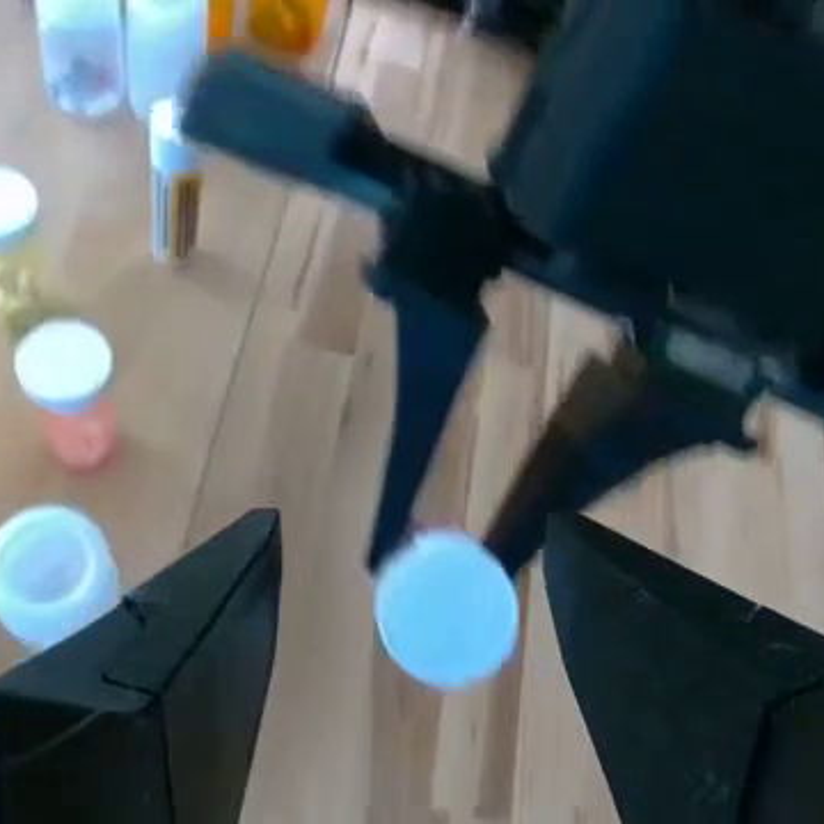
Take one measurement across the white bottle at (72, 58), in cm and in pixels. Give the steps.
Physical size ≈ 3.3 cm
Edges: (42, 60), (120, 56)
Size in the image = √((120 − 42)² + (60 − 56)²) = 78 px
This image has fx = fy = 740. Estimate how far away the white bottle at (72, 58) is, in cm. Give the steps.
Distance = focal length × physical size / size in the image = 740 × 3.3 / 78 = 31.3 cm
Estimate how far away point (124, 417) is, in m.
0.27
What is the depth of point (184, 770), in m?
0.06
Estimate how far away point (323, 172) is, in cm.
14.7
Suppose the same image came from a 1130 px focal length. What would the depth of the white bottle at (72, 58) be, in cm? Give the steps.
Distance = focal length × physical size / size in the image = 1130 × 3.3 / 78 = 47.8 cm
